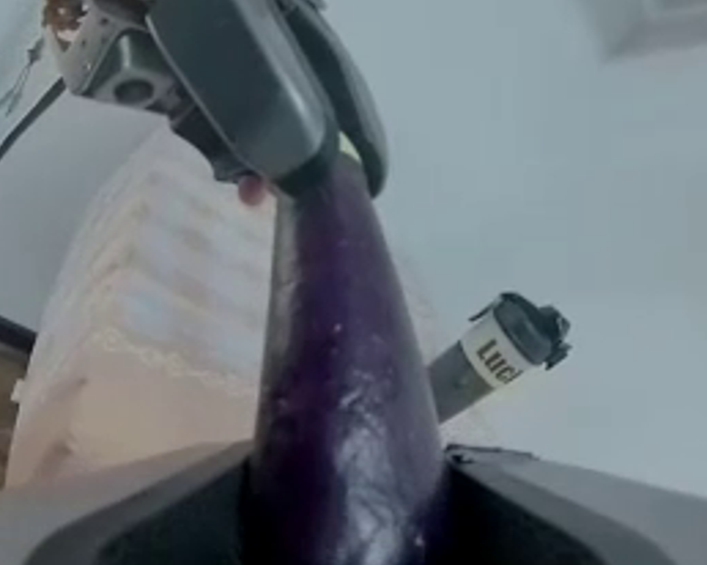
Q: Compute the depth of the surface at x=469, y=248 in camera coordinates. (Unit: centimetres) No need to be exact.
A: about 93 centimetres
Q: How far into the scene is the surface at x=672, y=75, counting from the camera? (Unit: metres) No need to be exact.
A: about 0.68 metres
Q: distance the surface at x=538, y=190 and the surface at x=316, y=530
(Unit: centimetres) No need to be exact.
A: about 91 centimetres
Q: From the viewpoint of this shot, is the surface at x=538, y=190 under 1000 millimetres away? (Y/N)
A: Y
